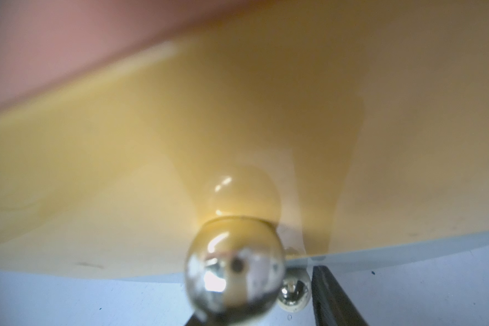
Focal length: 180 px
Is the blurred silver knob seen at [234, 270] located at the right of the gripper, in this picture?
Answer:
No
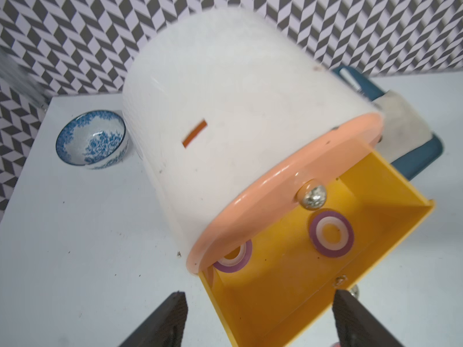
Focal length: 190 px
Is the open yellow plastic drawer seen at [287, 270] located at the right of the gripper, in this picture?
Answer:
Yes
